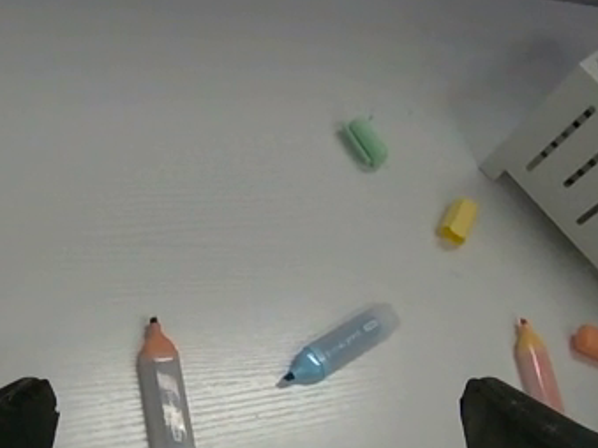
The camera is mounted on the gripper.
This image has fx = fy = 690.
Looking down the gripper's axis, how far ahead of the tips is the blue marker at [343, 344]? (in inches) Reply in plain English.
Looks like 7.7 inches.
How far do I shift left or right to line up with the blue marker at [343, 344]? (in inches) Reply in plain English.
Estimate: 1.8 inches right.
